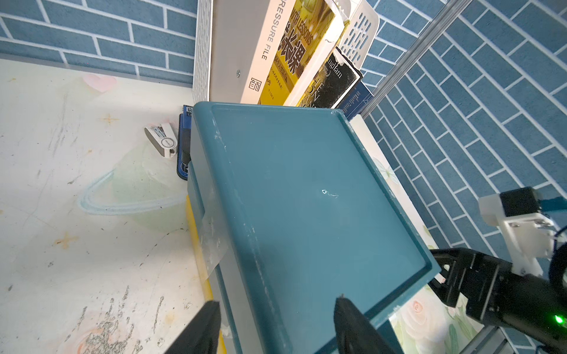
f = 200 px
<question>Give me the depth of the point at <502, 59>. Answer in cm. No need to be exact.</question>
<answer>I'd say 49 cm.</answer>
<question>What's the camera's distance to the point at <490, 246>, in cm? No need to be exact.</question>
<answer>Depth: 53 cm.</answer>
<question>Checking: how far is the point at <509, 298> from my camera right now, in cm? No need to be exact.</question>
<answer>I'd estimate 21 cm.</answer>
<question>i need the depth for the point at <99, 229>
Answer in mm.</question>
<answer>It's 292 mm away.</answer>
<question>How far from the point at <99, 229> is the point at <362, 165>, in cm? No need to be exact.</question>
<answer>Around 37 cm.</answer>
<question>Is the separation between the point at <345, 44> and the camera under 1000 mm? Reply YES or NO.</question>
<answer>YES.</answer>
